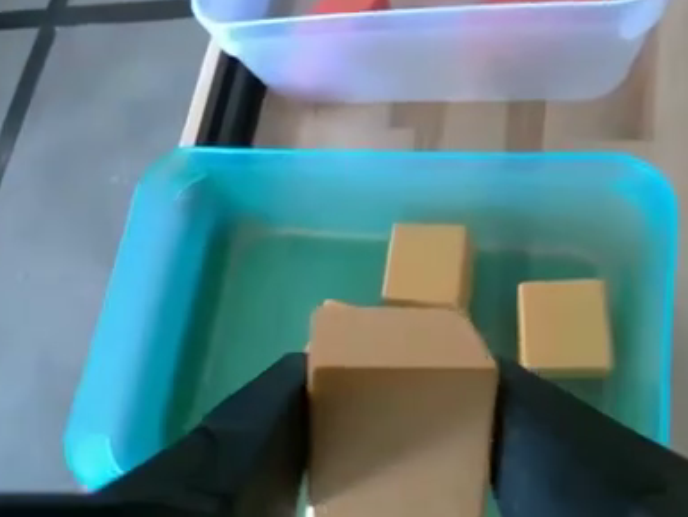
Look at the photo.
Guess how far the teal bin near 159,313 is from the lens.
23.4 cm
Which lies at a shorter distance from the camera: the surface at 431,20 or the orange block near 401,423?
the orange block near 401,423
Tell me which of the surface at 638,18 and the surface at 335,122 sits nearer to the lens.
the surface at 638,18
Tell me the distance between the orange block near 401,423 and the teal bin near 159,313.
16.6 cm
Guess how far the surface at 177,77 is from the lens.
153.2 cm
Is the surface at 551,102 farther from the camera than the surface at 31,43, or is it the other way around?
the surface at 31,43
